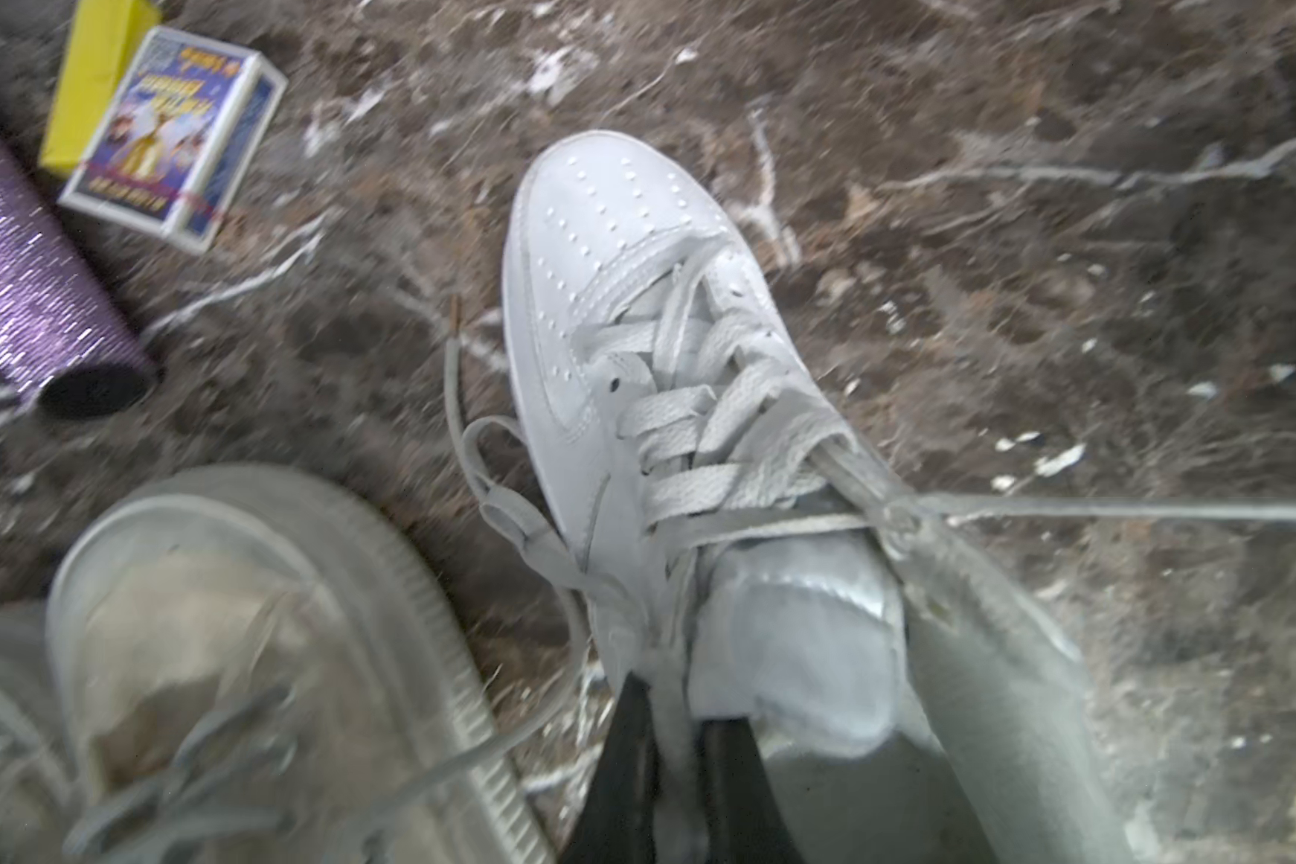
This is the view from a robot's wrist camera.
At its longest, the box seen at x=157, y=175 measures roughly 9.0 cm.
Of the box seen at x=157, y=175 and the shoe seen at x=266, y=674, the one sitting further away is the box.
